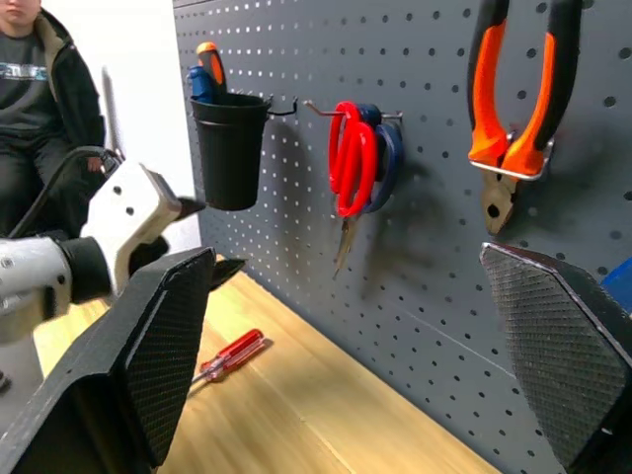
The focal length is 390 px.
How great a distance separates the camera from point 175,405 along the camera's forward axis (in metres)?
0.08

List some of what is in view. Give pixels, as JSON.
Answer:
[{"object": "person", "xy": [39, 109]}]

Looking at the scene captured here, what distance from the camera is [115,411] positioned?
0.200ft

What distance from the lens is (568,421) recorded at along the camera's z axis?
0.07m

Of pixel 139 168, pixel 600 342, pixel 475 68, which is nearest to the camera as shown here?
pixel 600 342

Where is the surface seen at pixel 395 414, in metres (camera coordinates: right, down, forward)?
(0.084, 0.178, 0.387)

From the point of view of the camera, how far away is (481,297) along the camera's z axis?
1.034 feet

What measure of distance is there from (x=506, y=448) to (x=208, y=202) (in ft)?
1.28

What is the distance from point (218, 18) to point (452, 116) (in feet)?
1.23

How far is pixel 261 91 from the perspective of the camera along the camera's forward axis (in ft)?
1.57

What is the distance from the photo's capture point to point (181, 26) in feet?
1.97

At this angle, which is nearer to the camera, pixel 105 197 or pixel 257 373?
pixel 105 197

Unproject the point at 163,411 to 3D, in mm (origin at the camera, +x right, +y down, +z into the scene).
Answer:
(-27, 32, 70)

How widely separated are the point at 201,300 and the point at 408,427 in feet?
1.15

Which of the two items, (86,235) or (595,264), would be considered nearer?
(595,264)

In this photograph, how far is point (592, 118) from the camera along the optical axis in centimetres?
21.9

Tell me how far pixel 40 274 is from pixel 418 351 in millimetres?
332

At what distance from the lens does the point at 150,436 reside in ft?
0.22
